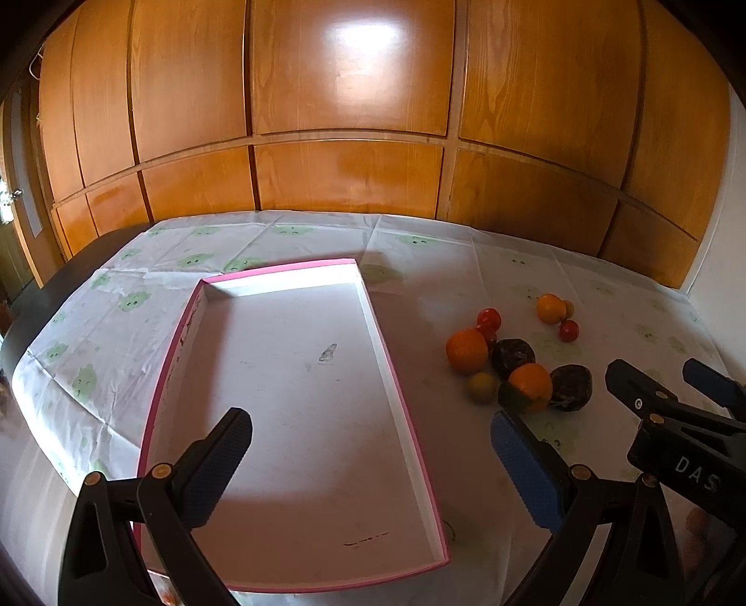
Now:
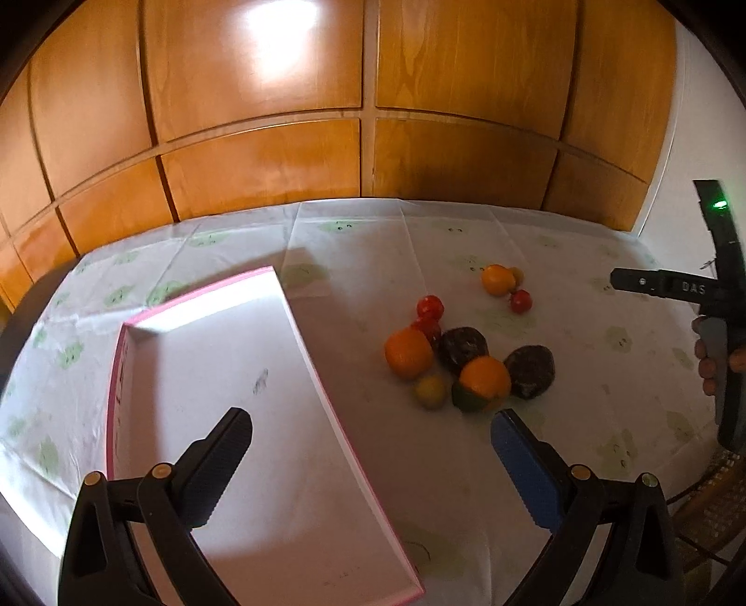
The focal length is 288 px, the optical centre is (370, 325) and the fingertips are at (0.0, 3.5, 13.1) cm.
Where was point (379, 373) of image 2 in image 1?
[439, 365]
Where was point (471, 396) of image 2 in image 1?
[517, 395]
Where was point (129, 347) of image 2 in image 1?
[201, 302]
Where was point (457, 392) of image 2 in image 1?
[504, 392]
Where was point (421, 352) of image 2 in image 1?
[478, 351]
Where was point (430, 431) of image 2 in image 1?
[476, 422]
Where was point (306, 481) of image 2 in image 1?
[355, 444]
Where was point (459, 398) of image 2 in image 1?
[505, 397]
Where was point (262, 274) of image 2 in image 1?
[343, 264]
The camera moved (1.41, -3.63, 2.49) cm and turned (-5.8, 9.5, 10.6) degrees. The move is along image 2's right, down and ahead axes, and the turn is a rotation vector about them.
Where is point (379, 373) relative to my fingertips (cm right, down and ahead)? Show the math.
Match in image 1: (439, 365)
Lens distortion: small
Without the rotation = (439, 365) rotated by (5.8, -9.5, -10.6) degrees = (393, 326)
Parallax in y = 326 - 373 = -47 px
Pixels from centre = 326 - 325 = 1 px
Depth = (focal length · move down - pixels from centre · move ahead) / parallax = (288 · (-3.63) - 1 · 2.49) / (-47) = (-1045.44 - 2.49) / (-47) = -1047.93 / (-47) = 22.3 cm
Right of the camera = (x - centre x) · depth / focal length = (379 - 370) · 22.3 / 288 = 0.7 cm
Down from the camera = (y - centre y) · depth / focal length = (373 - 325) · 22.3 / 288 = 3.7 cm
From the fingertips = (right, down, depth) - fingertips = (0.7, 3.7, 22.3) - (0.0, 3.5, 13.1) = (0.7, 0.2, 9.2) cm
Is that point where the fingertips would close? no
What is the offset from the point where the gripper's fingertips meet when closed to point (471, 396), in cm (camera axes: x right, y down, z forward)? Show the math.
Match in image 1: (517, 395)
Lens distortion: noticeable, but triangulation still works here
Without the rotation = (517, 395) rotated by (5.8, -9.5, -10.6) degrees = (466, 340)
Parallax in y = 340 - 396 = -56 px
Pixels from centre = 340 - 325 = 15 px
Depth = (focal length · move down - pixels from centre · move ahead) / parallax = (288 · (-3.63) - 15 · 2.49) / (-56) = (-1045.44 - 37.35) / (-56) = -1082.79 / (-56) = 19.3 cm
Right of the camera ≈ 7.2 cm
Down from the camera ≈ 5.0 cm
From the fingertips = (right, down, depth) - fingertips = (7.2, 5.0, 19.3) - (0.0, 3.5, 13.1) = (7.2, 1.5, 6.2) cm
Is that point where the fingertips would close? no
